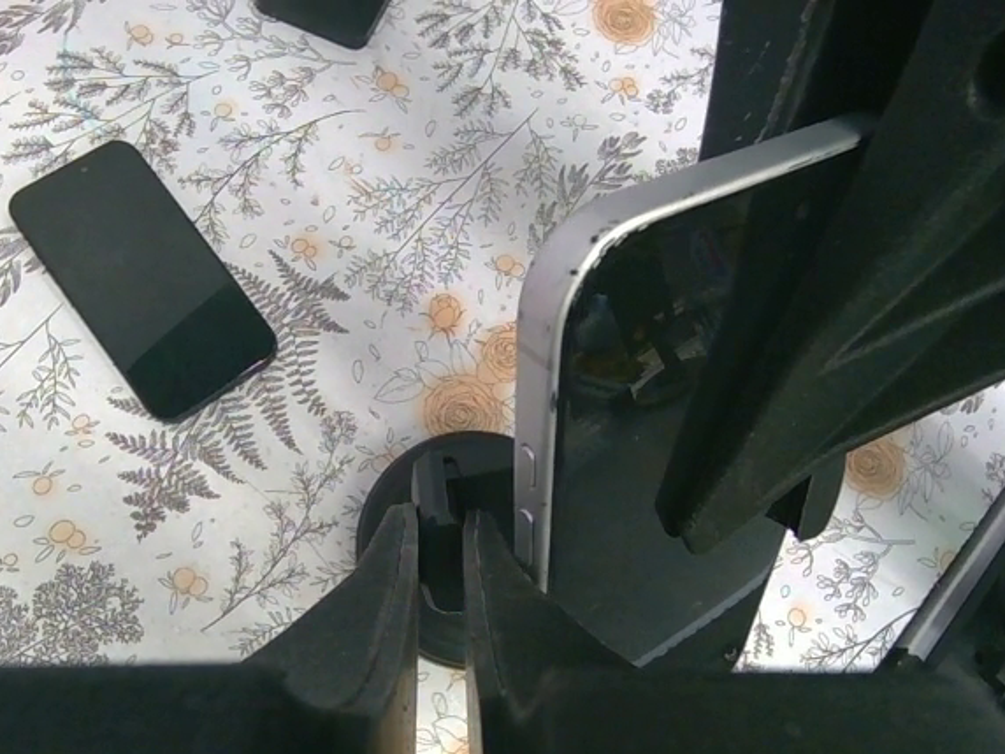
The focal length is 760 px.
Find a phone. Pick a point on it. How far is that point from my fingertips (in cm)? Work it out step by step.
Where the fingertips would meet: pixel (446, 525), depth ≈ 14.9 cm
Phone: pixel (150, 289), depth ≈ 37.4 cm
Forward = object depth − fingertip depth = 37.4 − 14.9 = 22.5 cm
Right of the fingertips ≈ -15.1 cm
Down from the fingertips ≈ -8.9 cm
Straight-line distance = √(forward² + right² + down²) = √(22.5² + (-15.1)² + (-8.9)²) = 28.5 cm
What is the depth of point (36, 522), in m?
0.34
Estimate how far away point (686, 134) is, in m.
0.45
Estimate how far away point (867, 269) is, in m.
0.10
